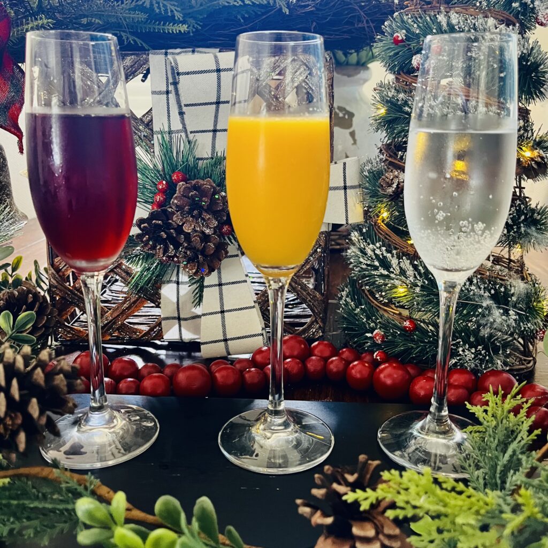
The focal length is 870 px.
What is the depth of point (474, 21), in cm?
55.0
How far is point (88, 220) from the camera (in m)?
0.45
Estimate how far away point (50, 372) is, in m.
0.41
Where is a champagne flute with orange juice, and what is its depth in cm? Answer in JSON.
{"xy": [278, 218], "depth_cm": 45.5}
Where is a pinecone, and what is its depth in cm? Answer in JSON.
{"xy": [160, 234], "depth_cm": 58.3}
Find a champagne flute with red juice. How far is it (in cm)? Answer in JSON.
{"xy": [84, 211], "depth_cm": 45.0}
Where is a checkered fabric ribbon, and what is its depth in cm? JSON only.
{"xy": [207, 123], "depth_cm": 60.4}
